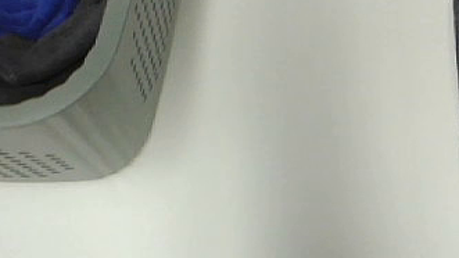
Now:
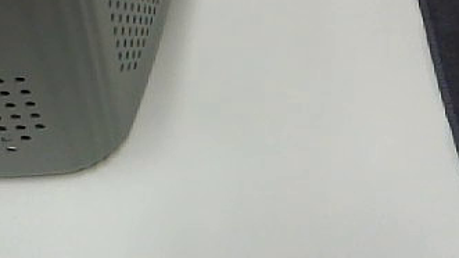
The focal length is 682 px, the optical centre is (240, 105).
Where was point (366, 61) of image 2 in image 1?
[389, 51]
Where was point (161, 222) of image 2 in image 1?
[184, 231]
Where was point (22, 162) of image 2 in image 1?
[53, 176]
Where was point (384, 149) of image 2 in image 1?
[396, 157]
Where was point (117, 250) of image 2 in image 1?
out of view
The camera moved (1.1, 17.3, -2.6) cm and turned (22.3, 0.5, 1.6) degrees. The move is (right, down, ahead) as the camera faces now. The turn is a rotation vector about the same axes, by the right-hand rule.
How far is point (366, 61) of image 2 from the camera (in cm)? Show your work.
Same point in image 1: (389, 51)
Lens distortion: small
Corrected for the turn = (389, 51) rotated by (-22.3, -0.5, -1.6) degrees = (392, 319)
Shift in y = 319 − 61 = 258 px
Pixels from centre = 319 − 105 = 214 px
Depth = (focal length × move down − pixels from centre × move ahead) ÷ shift = (682 × 17.3 − 214 × (-2.6)) ÷ 258 = (11798.6 − (-556.4)) ÷ 258 = 12355 ÷ 258 = 47.9 cm
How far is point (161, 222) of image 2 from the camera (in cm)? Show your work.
Same point in image 1: (184, 231)
Lens distortion: small
Corrected for the turn = (184, 231) rotated by (-22.3, -0.5, -1.6) degrees = (176, 546)
Shift in y = 546 − 222 = 324 px
Pixels from centre = 546 − 105 = 441 px
Depth = (focal length × move down − pixels from centre × move ahead) ÷ shift = (682 × 17.3 − 441 × (-2.6)) ÷ 324 = (11798.6 − (-1146.6)) ÷ 324 = 12945.2 ÷ 324 = 40.0 cm
